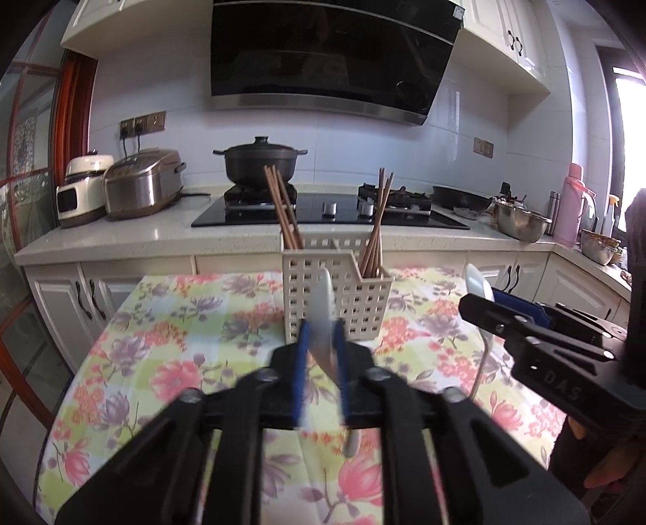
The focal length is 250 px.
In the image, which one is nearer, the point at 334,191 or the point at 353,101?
the point at 353,101

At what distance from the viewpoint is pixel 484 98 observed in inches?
38.14

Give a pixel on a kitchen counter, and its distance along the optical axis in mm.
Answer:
[120,234], 485 mm

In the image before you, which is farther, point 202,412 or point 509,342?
point 509,342

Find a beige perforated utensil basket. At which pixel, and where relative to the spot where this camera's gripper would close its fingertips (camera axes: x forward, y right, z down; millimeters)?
[355, 295], offset (189, 43, 4)

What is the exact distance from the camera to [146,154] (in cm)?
59.6

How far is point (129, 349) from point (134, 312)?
10.6 cm

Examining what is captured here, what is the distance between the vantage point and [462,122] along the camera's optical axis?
40.28 inches

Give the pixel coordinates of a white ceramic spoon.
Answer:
[323,311]

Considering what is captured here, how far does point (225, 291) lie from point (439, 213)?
0.763 meters

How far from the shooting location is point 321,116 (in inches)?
36.41

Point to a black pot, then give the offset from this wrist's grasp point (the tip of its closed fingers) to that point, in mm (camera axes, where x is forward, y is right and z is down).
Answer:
(259, 160), offset (499, -171, -323)

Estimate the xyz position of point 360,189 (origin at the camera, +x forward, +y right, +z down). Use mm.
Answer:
(891, 141, -283)

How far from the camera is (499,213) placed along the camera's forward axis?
70.8 cm

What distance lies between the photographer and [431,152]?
1.075m

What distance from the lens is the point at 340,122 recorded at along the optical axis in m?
0.950

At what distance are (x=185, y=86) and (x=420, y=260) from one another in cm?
112.9

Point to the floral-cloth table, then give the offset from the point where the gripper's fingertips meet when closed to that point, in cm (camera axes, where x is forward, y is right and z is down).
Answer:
(182, 336), offset (20.3, -21.7, 7.5)

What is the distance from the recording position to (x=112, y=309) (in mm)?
509

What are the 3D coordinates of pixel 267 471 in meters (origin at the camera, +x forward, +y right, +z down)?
(0.173, -0.052, 0.195)

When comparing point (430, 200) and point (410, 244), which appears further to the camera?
point (430, 200)

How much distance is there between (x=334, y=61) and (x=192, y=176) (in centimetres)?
74.1
